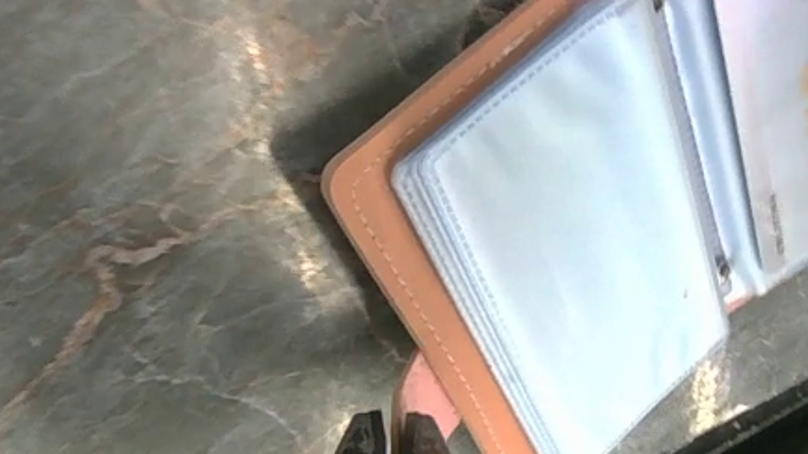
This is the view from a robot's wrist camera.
<question>Suppose the wallet stays put and the gripper edges left from the camera's view. Does the gap between them shrink?
A: no B: yes</question>
<answer>A</answer>
<question>In the camera image, does the wallet fail to be on the gripper's right?
A: no B: yes</question>
<answer>A</answer>
